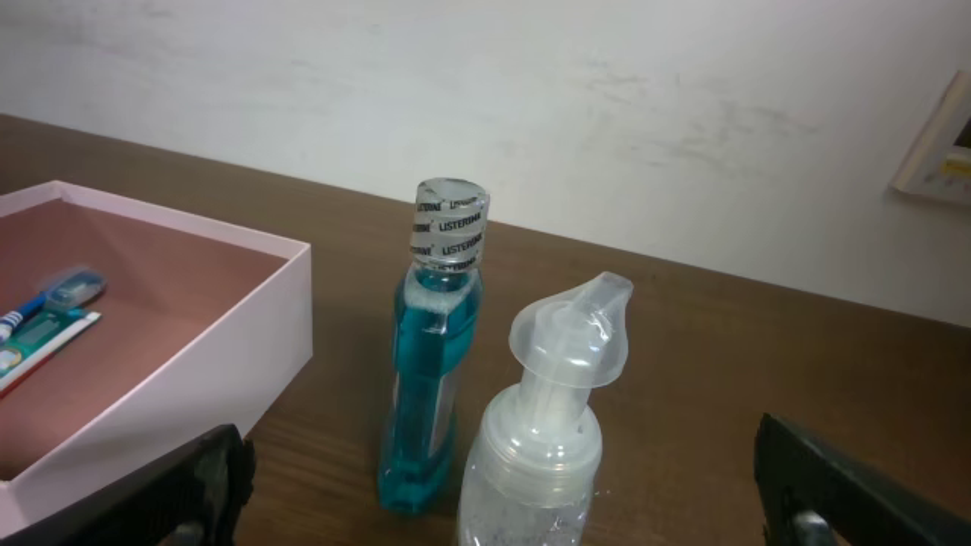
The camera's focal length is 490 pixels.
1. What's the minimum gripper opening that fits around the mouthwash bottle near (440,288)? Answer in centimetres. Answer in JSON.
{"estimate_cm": 3.2}
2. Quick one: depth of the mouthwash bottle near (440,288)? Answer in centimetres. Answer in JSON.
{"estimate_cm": 20.9}
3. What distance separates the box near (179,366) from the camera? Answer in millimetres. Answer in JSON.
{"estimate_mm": 213}
